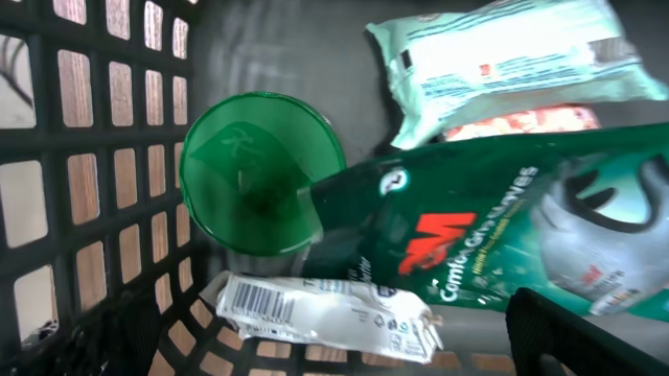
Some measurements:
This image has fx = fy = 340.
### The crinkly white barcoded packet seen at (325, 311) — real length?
110 mm.

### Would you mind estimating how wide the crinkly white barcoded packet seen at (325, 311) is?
31 mm.

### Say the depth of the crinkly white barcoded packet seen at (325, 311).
166 mm.

